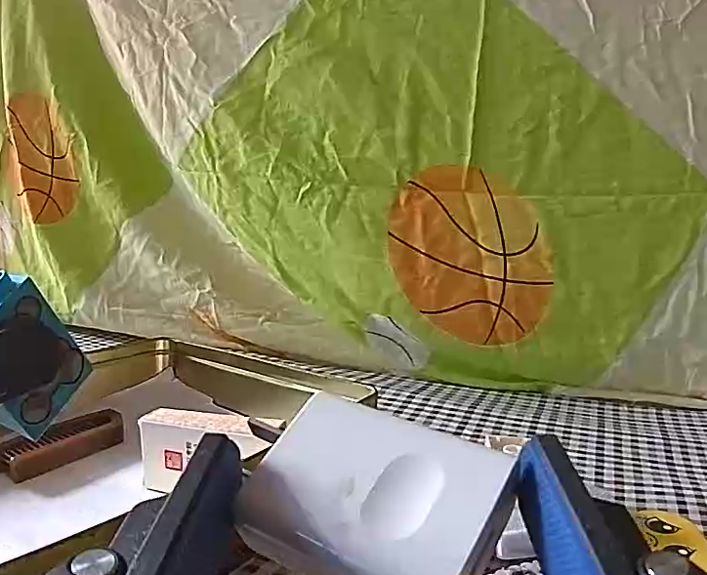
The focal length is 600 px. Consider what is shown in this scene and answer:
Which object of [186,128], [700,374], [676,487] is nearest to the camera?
[676,487]

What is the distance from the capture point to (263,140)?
0.571 m

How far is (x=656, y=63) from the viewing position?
469mm

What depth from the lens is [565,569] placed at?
8.5 cm

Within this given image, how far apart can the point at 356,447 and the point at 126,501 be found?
0.225 meters

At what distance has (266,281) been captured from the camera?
0.615 meters

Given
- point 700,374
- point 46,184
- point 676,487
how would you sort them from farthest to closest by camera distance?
point 46,184 > point 700,374 > point 676,487

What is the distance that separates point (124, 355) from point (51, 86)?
0.411 metres

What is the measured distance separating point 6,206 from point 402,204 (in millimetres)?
510

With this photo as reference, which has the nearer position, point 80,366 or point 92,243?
point 80,366

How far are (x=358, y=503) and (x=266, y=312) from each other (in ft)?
1.718

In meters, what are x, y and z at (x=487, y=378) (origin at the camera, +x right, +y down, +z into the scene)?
(0.127, 0.086, 0.555)

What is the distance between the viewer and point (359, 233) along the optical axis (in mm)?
557

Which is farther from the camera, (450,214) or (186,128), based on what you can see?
(186,128)

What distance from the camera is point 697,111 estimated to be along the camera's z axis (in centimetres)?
46.3

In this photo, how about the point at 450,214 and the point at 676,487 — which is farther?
the point at 450,214

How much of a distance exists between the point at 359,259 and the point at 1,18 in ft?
1.954

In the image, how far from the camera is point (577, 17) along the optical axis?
48.4 cm

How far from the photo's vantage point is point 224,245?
2.039ft

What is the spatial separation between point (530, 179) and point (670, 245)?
14.1 centimetres

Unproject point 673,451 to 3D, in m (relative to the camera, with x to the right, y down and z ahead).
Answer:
(0.247, 0.127, 0.406)

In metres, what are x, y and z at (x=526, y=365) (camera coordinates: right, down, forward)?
(0.159, 0.072, 0.534)

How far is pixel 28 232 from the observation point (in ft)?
2.157
